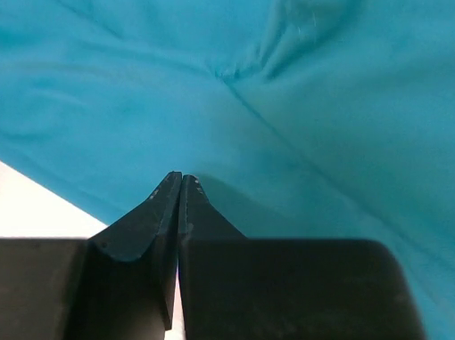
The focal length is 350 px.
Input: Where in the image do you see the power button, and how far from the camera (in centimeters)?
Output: can't see any power button
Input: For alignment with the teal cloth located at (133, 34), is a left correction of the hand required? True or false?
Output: true
